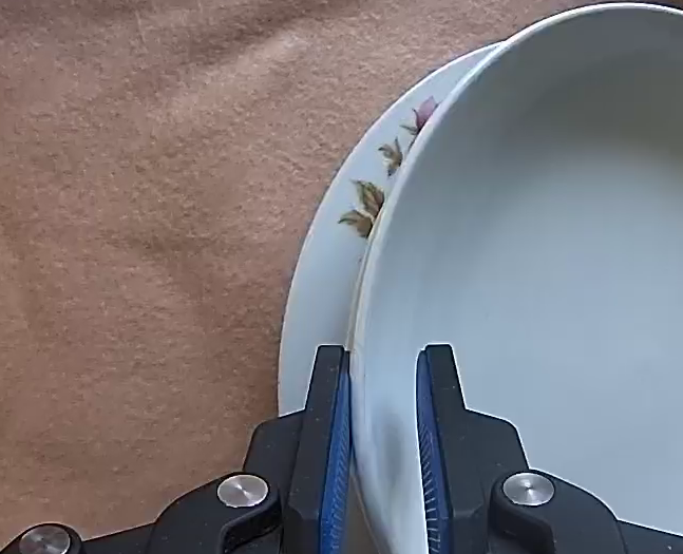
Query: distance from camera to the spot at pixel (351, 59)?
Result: 18.8 cm
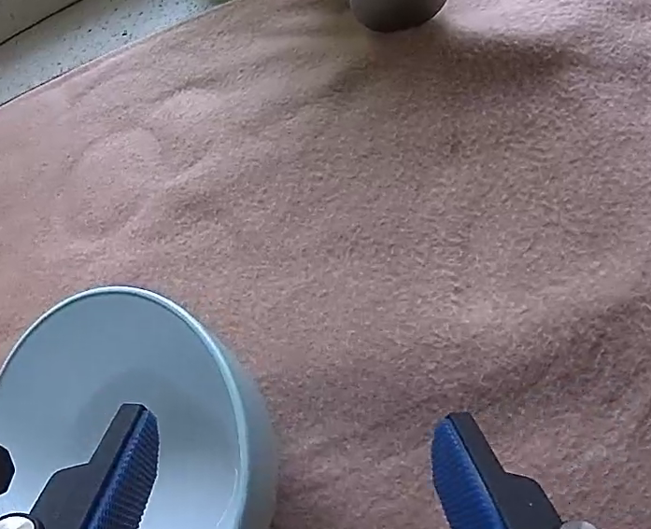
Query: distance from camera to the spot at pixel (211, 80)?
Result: 27.4 cm
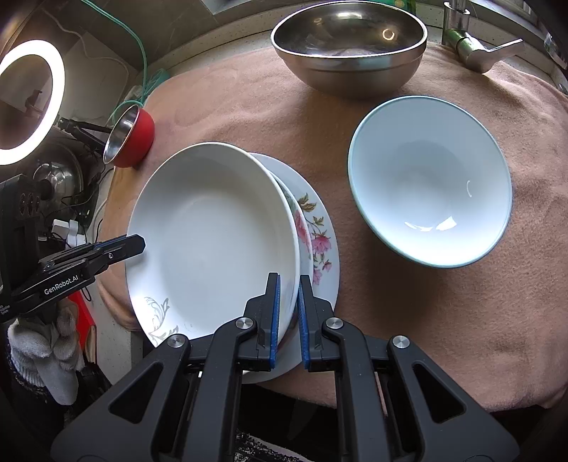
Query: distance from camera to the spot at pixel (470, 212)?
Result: 10.4 cm
